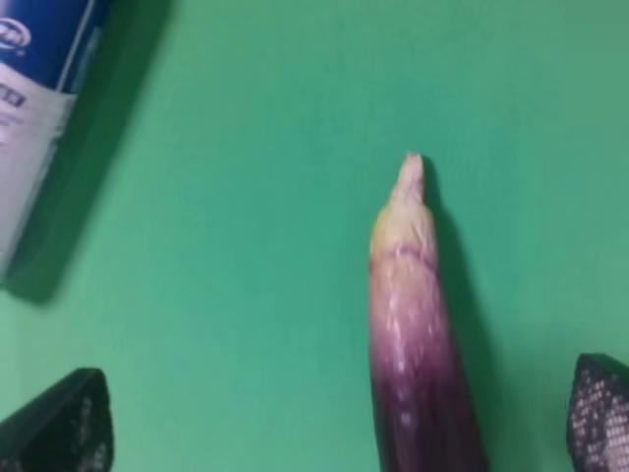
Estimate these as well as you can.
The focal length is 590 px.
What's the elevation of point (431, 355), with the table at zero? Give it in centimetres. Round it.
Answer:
3 centimeters
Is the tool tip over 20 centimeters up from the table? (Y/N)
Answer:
N
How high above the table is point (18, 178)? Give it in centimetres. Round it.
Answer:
3 centimeters
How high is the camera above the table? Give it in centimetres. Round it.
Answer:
24 centimeters
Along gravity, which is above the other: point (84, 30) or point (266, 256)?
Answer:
point (84, 30)
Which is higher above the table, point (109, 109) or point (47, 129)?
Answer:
point (47, 129)
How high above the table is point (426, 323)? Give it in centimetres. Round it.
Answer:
3 centimeters
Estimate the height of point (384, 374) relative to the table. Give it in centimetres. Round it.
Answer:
3 centimeters
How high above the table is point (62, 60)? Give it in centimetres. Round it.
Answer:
3 centimeters
